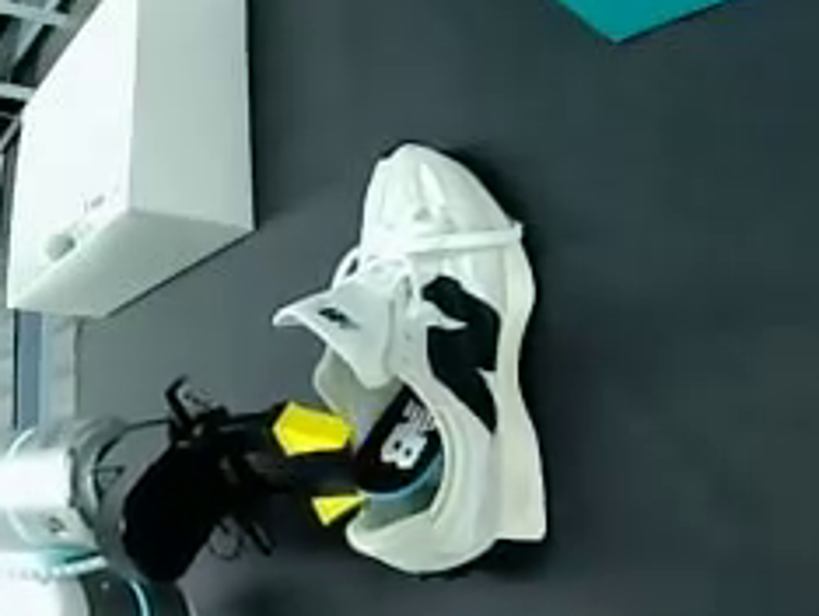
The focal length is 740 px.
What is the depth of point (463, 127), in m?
0.51
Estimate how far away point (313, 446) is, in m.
0.42
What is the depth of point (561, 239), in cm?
44.4
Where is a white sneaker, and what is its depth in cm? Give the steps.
Pixel: (418, 320)
Edge pixels: (319, 392), (526, 325)
Apparent size = √((526 - 319)² + (392 - 325)²) = 218 px
Real size ≈ 13.9 cm
Depth = focal length × real size / apparent size = 740 × 13.9 / 218 = 47.2 cm
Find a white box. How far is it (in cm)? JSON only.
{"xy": [131, 187], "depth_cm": 62.2}
